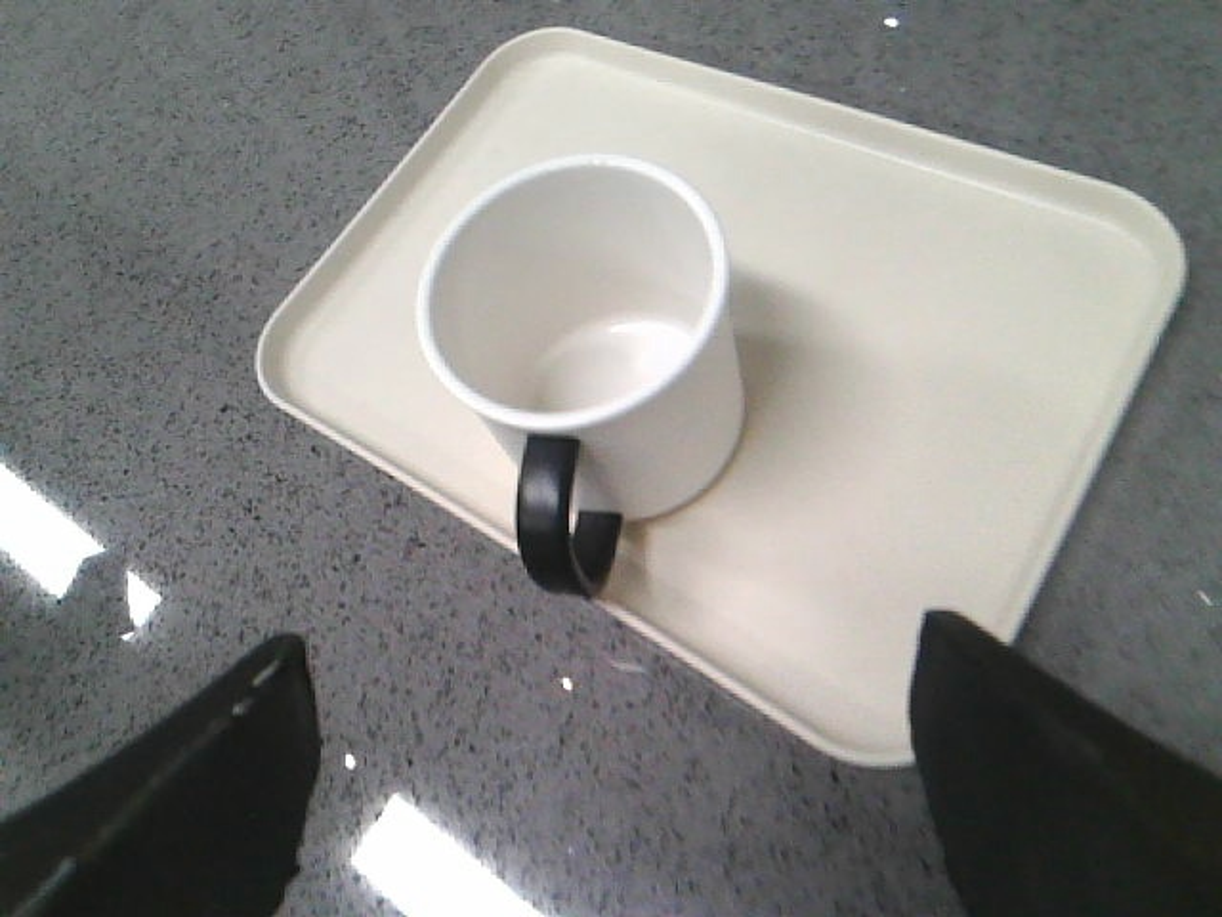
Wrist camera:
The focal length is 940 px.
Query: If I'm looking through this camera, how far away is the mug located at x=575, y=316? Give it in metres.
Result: 0.353 metres
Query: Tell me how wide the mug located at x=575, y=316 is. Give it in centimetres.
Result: 7.5 centimetres
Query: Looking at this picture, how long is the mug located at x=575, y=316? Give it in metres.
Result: 0.121 metres
